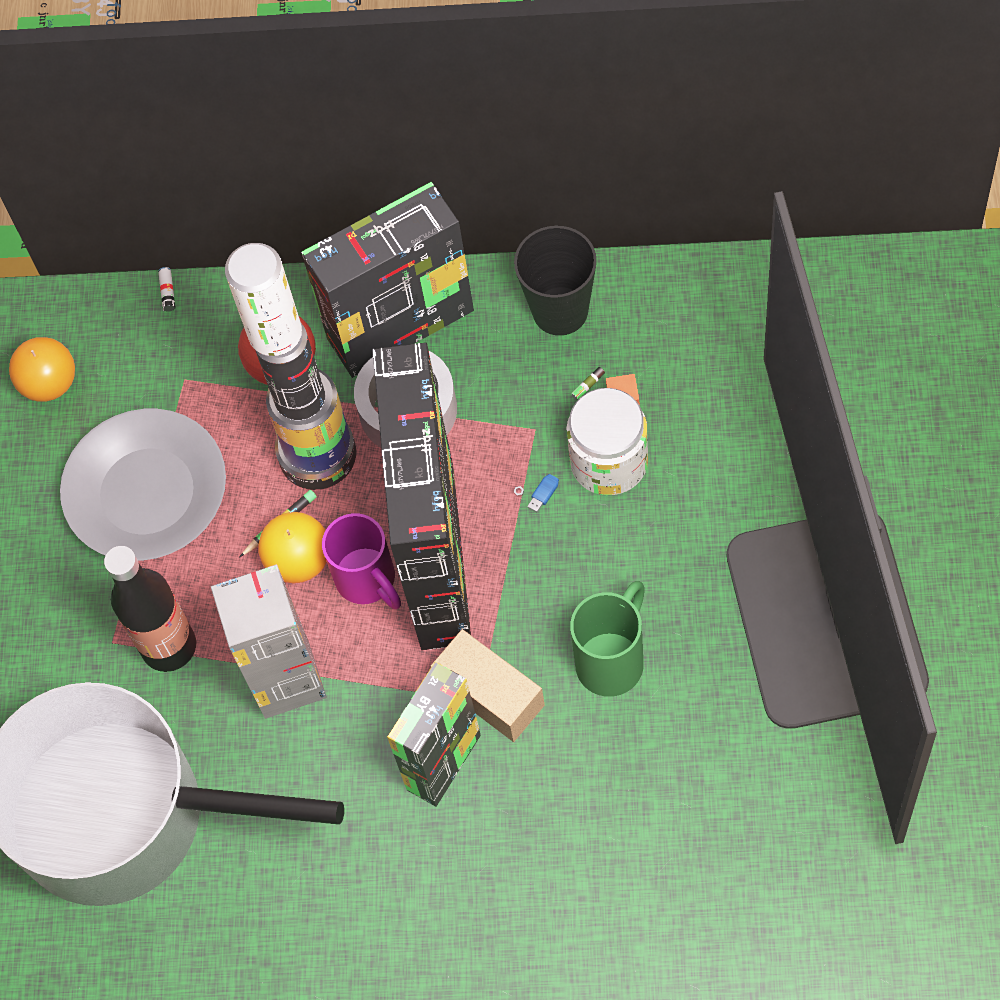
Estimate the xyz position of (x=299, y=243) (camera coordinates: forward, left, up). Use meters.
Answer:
(2.980, 0.256, 0.327)

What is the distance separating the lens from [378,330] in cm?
252.0

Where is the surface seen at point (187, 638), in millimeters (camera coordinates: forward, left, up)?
(2419, 324, -143)

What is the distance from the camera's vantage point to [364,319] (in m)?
2.485

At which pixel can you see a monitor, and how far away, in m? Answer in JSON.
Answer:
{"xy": [829, 563], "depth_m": 2.284}

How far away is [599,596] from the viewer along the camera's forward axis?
233.0 centimetres

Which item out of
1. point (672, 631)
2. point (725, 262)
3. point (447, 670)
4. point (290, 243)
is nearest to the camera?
point (447, 670)

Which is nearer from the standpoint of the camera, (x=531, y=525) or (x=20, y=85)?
(x=531, y=525)

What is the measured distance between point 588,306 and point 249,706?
57.1 cm

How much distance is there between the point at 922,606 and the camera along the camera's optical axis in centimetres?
241.7

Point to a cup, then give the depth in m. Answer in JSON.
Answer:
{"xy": [557, 277], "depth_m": 2.583}

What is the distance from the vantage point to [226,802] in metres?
2.255

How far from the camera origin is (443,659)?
237.3 centimetres

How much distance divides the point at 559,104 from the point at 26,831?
1021mm

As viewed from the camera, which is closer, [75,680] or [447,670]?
[447,670]

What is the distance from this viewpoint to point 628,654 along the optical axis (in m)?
2.310

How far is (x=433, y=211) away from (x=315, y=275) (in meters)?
0.140

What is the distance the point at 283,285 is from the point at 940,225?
1101mm

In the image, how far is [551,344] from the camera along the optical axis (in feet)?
8.448
